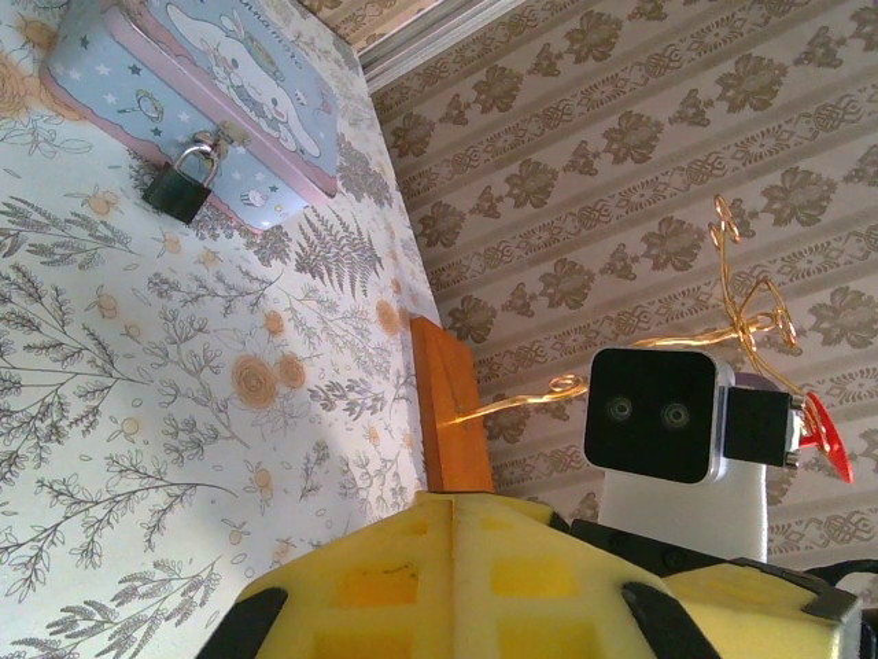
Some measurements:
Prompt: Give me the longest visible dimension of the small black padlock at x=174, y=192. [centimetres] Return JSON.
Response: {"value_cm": 5.2}

